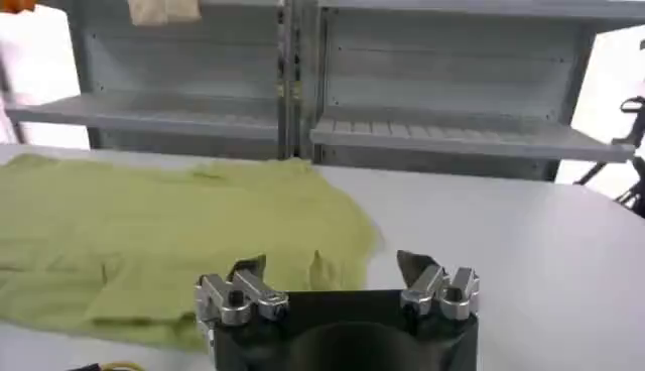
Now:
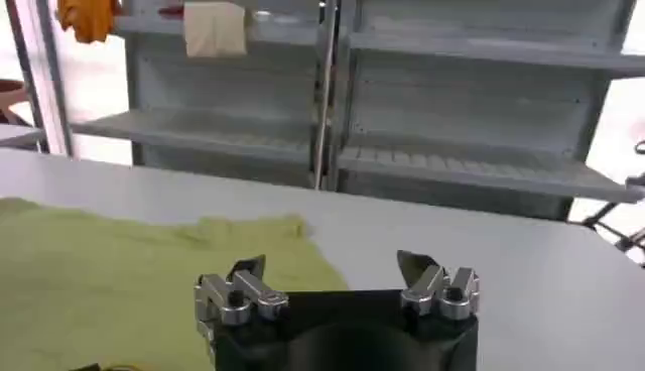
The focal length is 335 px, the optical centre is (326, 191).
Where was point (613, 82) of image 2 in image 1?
[597, 37]
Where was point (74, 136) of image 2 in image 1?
[22, 124]
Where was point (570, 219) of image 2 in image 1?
[558, 181]
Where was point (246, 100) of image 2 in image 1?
[209, 76]
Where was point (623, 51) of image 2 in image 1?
[607, 3]
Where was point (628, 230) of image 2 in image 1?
[612, 193]
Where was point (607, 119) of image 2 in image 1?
[591, 78]
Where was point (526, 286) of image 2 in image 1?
[528, 258]
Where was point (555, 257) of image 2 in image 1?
[557, 222]
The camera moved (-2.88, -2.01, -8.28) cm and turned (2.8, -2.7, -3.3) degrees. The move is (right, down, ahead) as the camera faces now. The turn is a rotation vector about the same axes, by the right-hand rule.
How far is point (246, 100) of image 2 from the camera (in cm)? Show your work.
Same point in image 1: (209, 76)
Lens distortion: small
Corrected for the turn = (209, 76) rotated by (-2.8, 2.7, 3.3) degrees = (234, 90)
Disparity in x = 234 − 246 = -12 px
Pixels from centre = 234 − 326 = -92 px
Depth = (focal length × move right − pixels from centre × move ahead) ÷ disparity = (335 × (-2.88) − (-92) × (-8.28)) ÷ (-12) = (-964.8 − 761.76) ÷ (-12) = -1726.56 ÷ (-12) = 143.9 cm
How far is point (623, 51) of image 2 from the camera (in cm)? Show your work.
Same point in image 1: (607, 3)
Lens distortion: small
Corrected for the turn = (607, 3) rotated by (-2.8, 2.7, 3.3) degrees = (638, 34)
Disparity in y = 34 − 51 = -17 px
Pixels from centre = 34 − 191 = -157 px
Depth = (focal length × move down − pixels from centre × move ahead) ÷ disparity = (335 × (-2.01) − (-157) × (-8.28)) ÷ (-17) = (-673.35 − 1299.96) ÷ (-17) = -1973.31 ÷ (-17) = 116.1 cm
